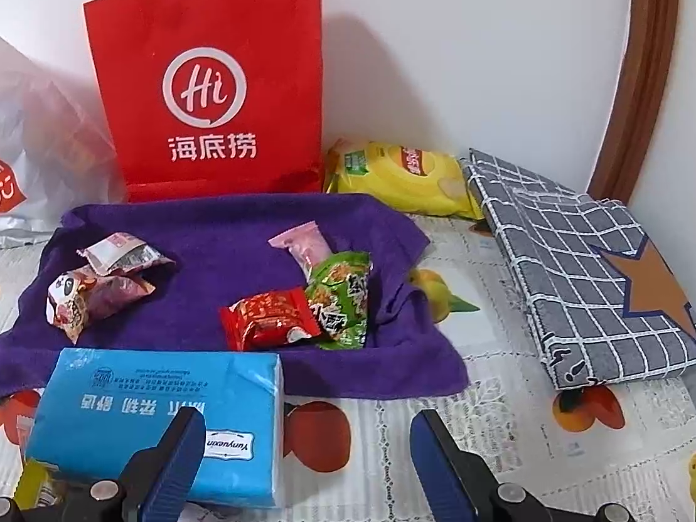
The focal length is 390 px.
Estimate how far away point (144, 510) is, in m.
0.068
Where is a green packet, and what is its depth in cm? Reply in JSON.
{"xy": [336, 290], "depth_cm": 27.3}
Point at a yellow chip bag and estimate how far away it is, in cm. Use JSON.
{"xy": [410, 179], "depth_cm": 41.4}
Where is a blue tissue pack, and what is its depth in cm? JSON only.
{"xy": [106, 406], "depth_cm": 19.7}
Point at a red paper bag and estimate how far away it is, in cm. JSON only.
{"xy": [207, 66], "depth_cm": 29.5}
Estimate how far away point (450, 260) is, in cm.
37.2
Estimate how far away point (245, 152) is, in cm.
36.3
